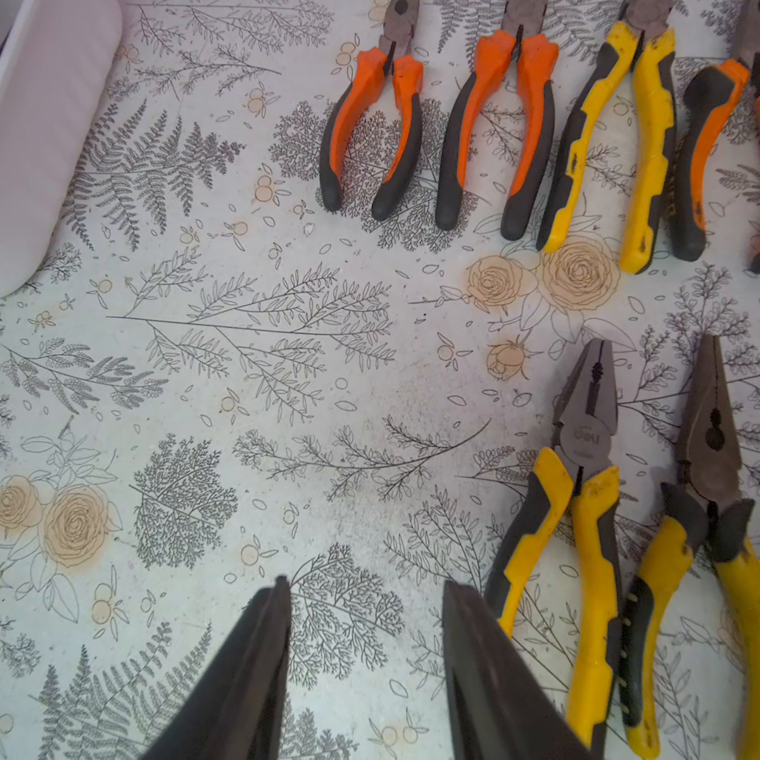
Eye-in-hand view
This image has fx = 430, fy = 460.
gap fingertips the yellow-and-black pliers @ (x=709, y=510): 0.172 metres
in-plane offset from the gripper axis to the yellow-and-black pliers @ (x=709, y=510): right by 0.148 metres, down by 0.043 metres
